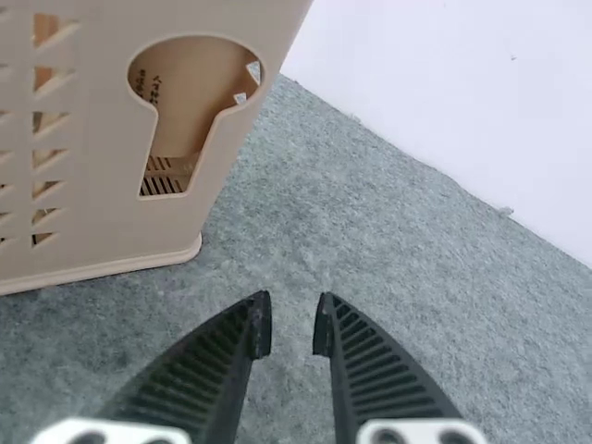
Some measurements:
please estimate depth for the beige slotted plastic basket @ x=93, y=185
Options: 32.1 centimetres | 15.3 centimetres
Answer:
15.3 centimetres
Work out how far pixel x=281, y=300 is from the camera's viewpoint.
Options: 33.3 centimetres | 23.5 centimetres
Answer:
23.5 centimetres
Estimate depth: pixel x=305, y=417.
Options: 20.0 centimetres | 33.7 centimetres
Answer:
20.0 centimetres
